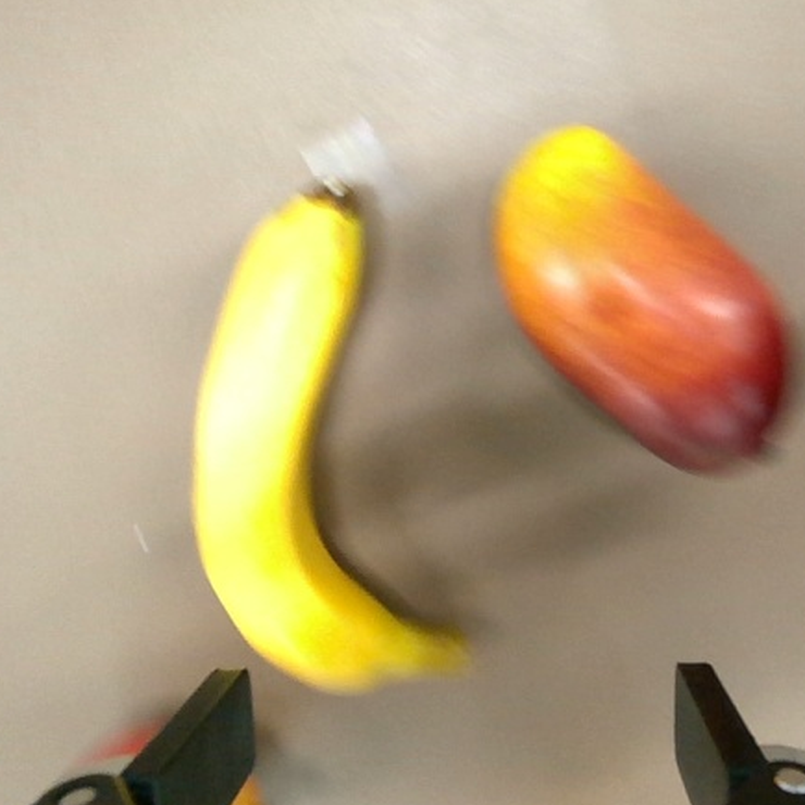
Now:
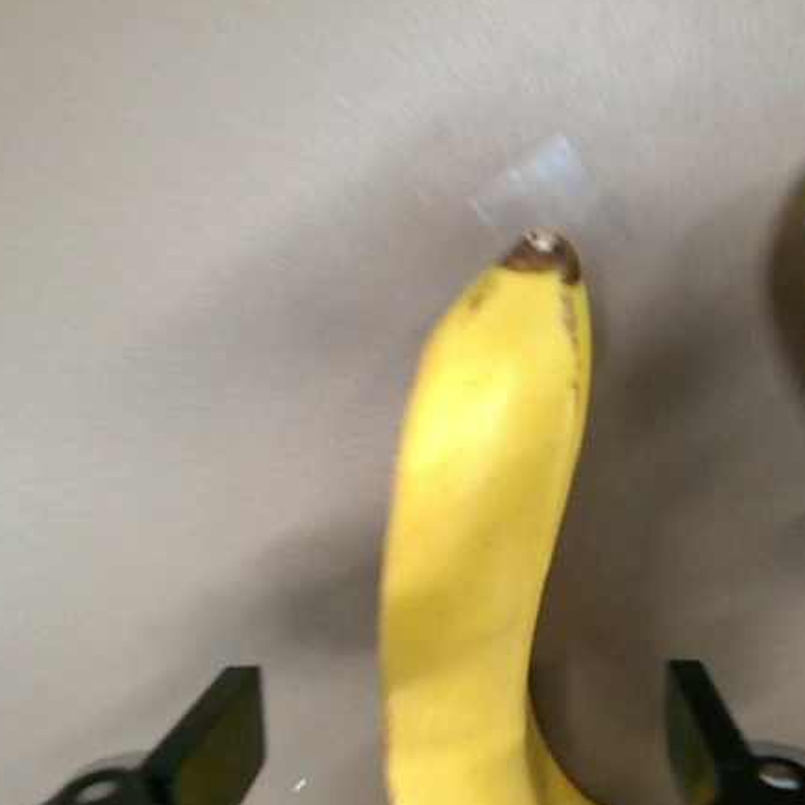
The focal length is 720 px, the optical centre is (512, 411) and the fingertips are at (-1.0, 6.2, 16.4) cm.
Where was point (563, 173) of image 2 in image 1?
[362, 142]
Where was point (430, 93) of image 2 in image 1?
[279, 74]
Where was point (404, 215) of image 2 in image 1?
[254, 151]
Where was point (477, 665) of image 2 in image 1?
[259, 429]
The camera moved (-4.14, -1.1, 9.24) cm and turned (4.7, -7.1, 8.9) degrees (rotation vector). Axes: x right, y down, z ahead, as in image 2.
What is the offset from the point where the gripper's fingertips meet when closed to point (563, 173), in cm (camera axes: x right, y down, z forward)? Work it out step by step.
Match in image 1: (362, 142)
Lens distortion: small
With the camera's turn undone = (362, 142) rotated by (-4.7, 7.1, -8.9) degrees = (422, 230)
Shift in x = 422 − 563 = -141 px
Pixels from centre = 422 − 512 = -90 px
Depth = (focal length × move right − pixels from centre × move ahead) ÷ shift = (720 × (-4.14) − (-90) × 9.24) ÷ (-141) = (-2980.8 − (-831.6)) ÷ (-141) = -2149.2 ÷ (-141) = 15.2 cm
Right of the camera = (x − centre x) × depth ÷ focal length = (563 − 512) × 15.2 ÷ 720 = 1.1 cm
Down from the camera = (y − centre y) × depth ÷ focal length = (173 − 411) × 15.2 ÷ 720 = -5.0 cm
From the fingertips = (right, down, depth) − fingertips = (1.1, -5.0, 15.2) − (-1.0, 6.2, 16.4) = (2.1, -11.2, -1.2) cm
Between the fingers? no
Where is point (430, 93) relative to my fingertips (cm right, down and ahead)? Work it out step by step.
Match in image 1: (279, 74)
Lens distortion: small
With the camera's turn undone = (279, 74) rotated by (-4.7, 7.1, -8.9) degrees = (338, 184)
Shift in x = 338 − 430 = -92 px
Pixels from centre = 338 − 512 = -174 px
Depth = (focal length × move right − pixels from centre × move ahead) ÷ shift = (720 × (-4.14) − (-174) × 9.24) ÷ (-92) = (-2980.8 − (-1607.76)) ÷ (-92) = -1373.04 ÷ (-92) = 14.9 cm
Right of the camera = (x − centre x) × depth ÷ focal length = (430 − 512) × 14.9 ÷ 720 = -1.7 cm
Down from the camera = (y − centre y) × depth ÷ focal length = (93 − 411) × 14.9 ÷ 720 = -6.6 cm
From the fingertips = (right, down, depth) − fingertips = (-1.7, -6.6, 14.9) − (-1.0, 6.2, 16.4) = (-0.7, -12.8, -1.5) cm
Between the fingers? no
